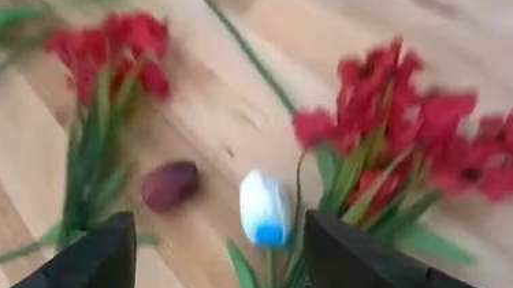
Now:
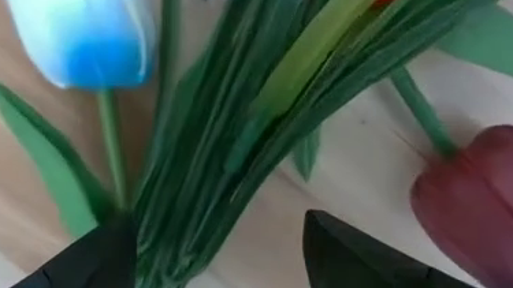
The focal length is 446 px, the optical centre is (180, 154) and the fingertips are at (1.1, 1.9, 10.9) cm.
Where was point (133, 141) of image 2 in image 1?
[278, 273]
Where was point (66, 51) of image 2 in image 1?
[256, 229]
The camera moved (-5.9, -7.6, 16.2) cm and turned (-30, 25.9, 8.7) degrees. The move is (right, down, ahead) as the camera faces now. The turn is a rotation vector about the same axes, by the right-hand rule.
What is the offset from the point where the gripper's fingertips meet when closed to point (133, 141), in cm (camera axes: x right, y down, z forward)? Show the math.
In image 1: (278, 273)
Lens distortion: small
With the camera's turn undone = (278, 273) rotated by (30, -25.9, -8.7) degrees = (67, 30)
Shift in y = 30 - 141 = -111 px
Pixels from centre = 30 - 154 = -124 px
Depth = (focal length * move down - pixels from centre * move ahead) / shift = (446 * (-7.6) - (-124) * 16.2) / (-111) = (-3389.6 - (-2008.8)) / (-111) = -1380.8 / (-111) = 12.4 cm
Right of the camera = (x - centre x) * depth / focal length = (133 - 180) * 12.4 / 446 = -1.3 cm
Down from the camera = (y - centre y) * depth / focal length = (141 - 154) * 12.4 / 446 = -0.4 cm
Offset = (right, down, depth) - fingertips = (-1.3, -0.4, 12.4) - (1.1, 1.9, 10.9) = (-2.4, -2.3, 1.5) cm
Between the fingers? no
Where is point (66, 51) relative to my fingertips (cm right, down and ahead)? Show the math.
In image 1: (256, 229)
Lens distortion: small
With the camera's turn undone = (256, 229) rotated by (30, -25.9, -8.7) degrees = (36, -14)
Shift in y = -14 - 51 = -65 px
Pixels from centre = -14 - 154 = -168 px
Depth = (focal length * move down - pixels from centre * move ahead) / shift = (446 * (-7.6) - (-168) * 16.2) / (-65) = (-3389.6 - (-2721.6)) / (-65) = -668 / (-65) = 10.3 cm
Right of the camera = (x - centre x) * depth / focal length = (66 - 180) * 10.3 / 446 = -2.6 cm
Down from the camera = (y - centre y) * depth / focal length = (51 - 154) * 10.3 / 446 = -2.4 cm
Offset = (right, down, depth) - fingertips = (-2.6, -2.4, 10.3) - (1.1, 1.9, 10.9) = (-3.7, -4.3, -0.6) cm
Between the fingers? no
